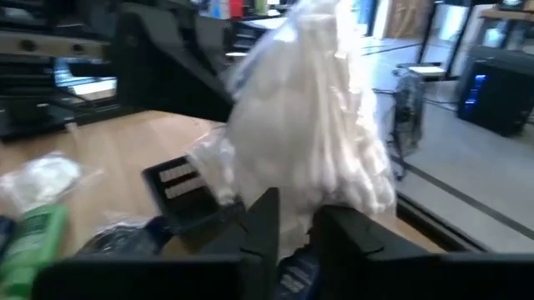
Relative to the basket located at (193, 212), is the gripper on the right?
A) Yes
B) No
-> A) Yes
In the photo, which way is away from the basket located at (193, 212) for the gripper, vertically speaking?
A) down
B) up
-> B) up
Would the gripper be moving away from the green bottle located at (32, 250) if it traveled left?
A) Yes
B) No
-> B) No
